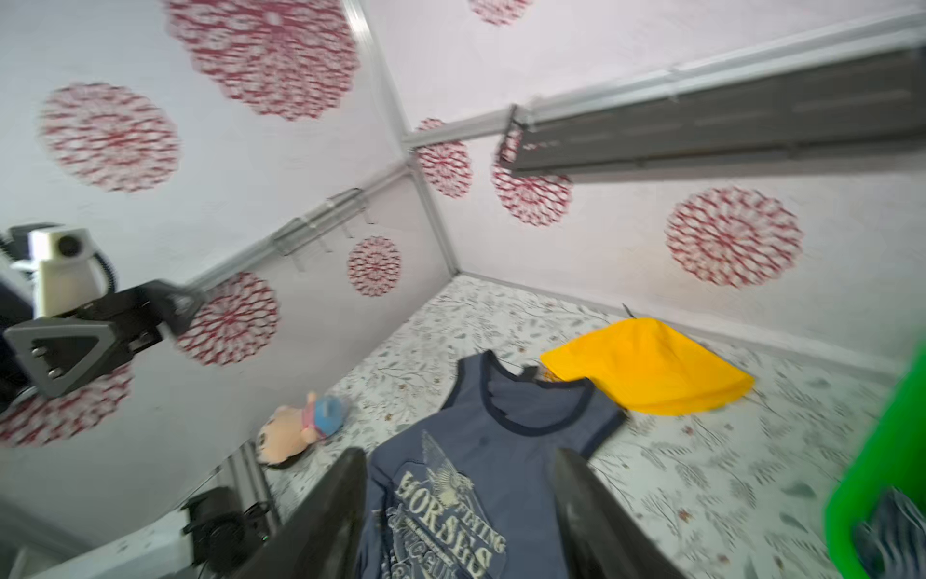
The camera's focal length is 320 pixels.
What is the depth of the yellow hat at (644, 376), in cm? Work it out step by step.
Real size ~ 16.6 cm
Edges: (629, 409), (667, 326)
Size in the image = sqrt((667 - 629)**2 + (409 - 326)**2) = 91 px
Distance from the camera = focal length * real size / size in the image = 320 * 16.6 / 91 = 58.4 cm
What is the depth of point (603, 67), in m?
0.501
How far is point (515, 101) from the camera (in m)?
0.637
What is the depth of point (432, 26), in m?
0.671
